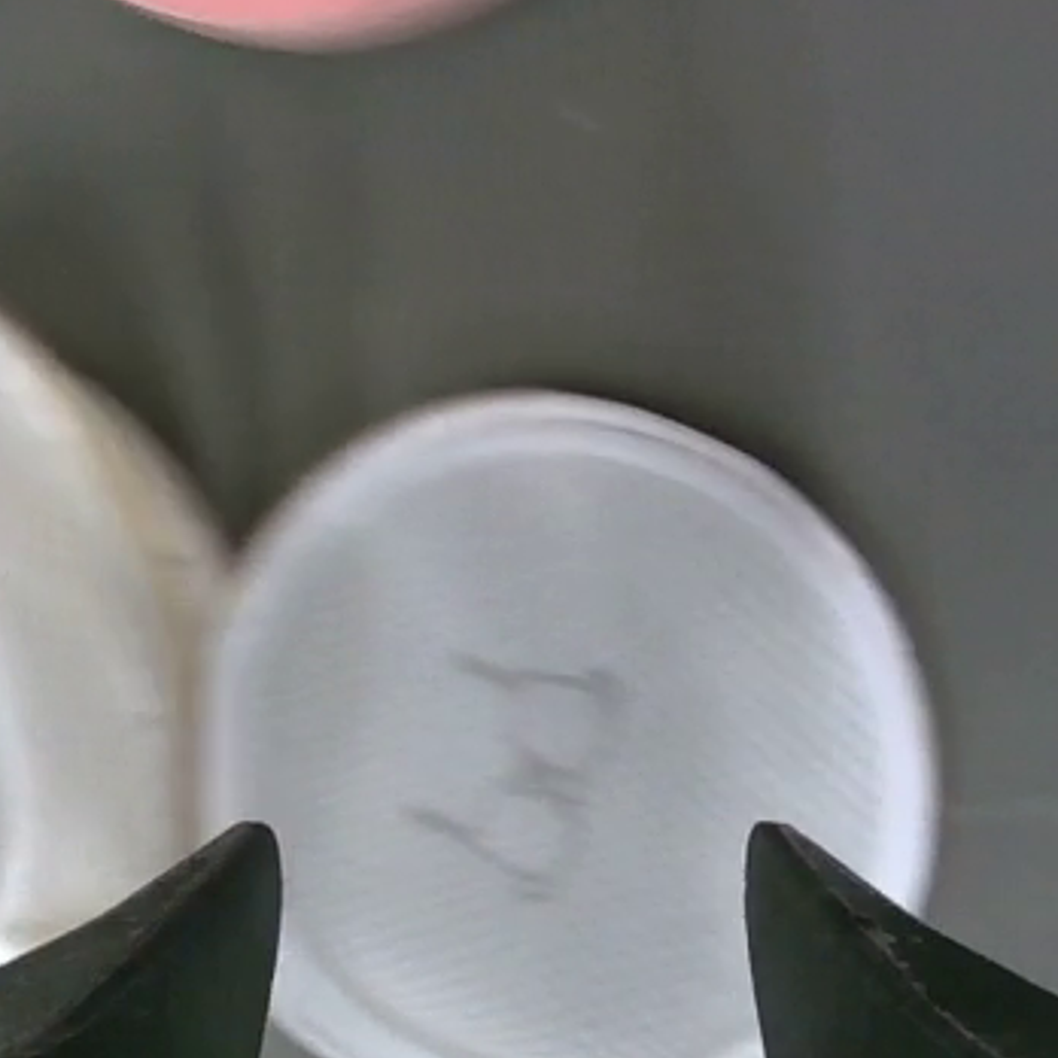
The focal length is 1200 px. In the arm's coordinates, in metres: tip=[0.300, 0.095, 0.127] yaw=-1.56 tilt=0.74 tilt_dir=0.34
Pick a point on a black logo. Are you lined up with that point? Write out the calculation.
Black logo: pixel (573, 749)
Where the gripper would land, going straight down: (667, 692)
Error right in the picture: about -0.021 m
Error up in the picture: about -0.014 m
Picture right, in the arm's axes = (cos(yaw), sin(yaw)) = (cos(-1.56), sin(-1.56)) = (0.011, -1.000)
Picture up, in the arm's axes = (-sin(yaw), cos(yaw)) = (1.000, 0.011)
Move = error right * picture right + error up * picture up = -0.021 * (0.011, -1.000) + (-0.014) * (1.000, 0.011) = (-0.014, 0.021) m
New position = tip + move = (0.300, 0.095) + (-0.014, 0.021) = (0.286, 0.116) m
Distance to move = sqrt((-0.014)^2 + 0.021^2) = 0.025 m
Lined up (within 0.02 m)? 0.025 >= 0.02, so no
